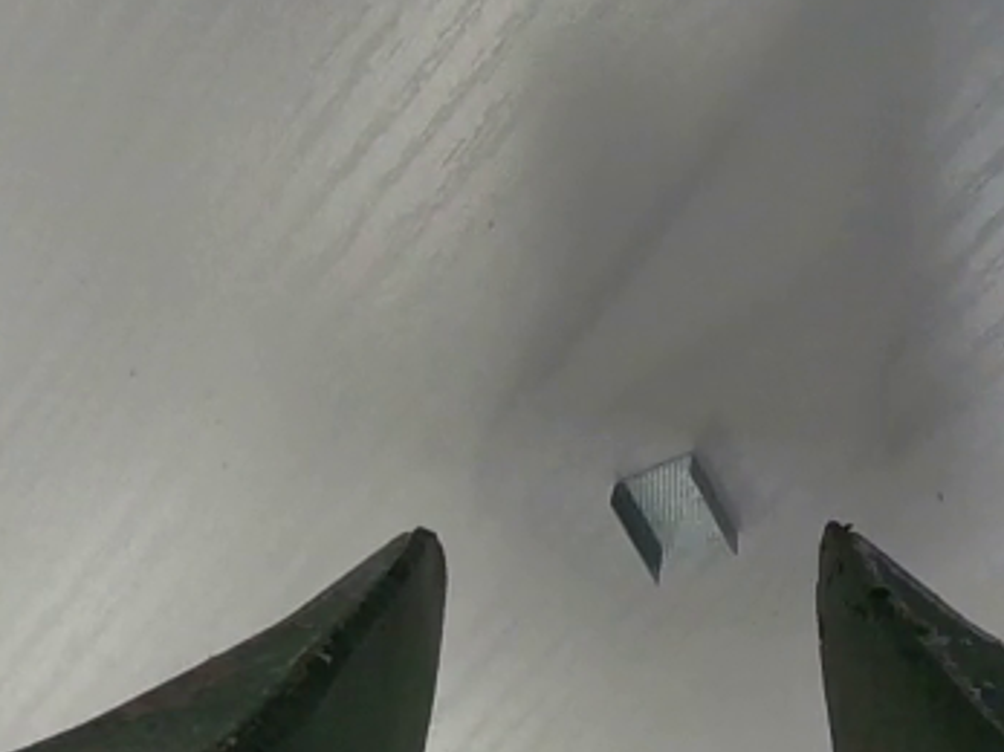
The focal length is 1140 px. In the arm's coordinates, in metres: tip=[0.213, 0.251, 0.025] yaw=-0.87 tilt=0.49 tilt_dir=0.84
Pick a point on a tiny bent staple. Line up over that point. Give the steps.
Tiny bent staple: pixel (672, 516)
Going straight down, the gripper lands at: (637, 506)
Gap right in the image ≈ 0.005 m
Gap up in the image ≈ -0.002 m
Image right, in the arm's axes = (cos(yaw), sin(yaw)) = (cos(-0.87), sin(-0.87)) = (0.645, -0.764)
Image up, in the arm's axes = (-sin(yaw), cos(yaw)) = (0.764, 0.645)
Move = gap right × image right + gap up × image up = 0.005 × (0.645, -0.764) + (-0.002) × (0.764, 0.645) = (0.002, -0.005) m
Target = tip + move = (0.213, 0.251) + (0.002, -0.005) = (0.215, 0.246) m
Distance to move = √(0.002² + (-0.005)²) = 0.005 m
Lined up before moving (within 0.02 m)? 0.005 < 0.02, so yes
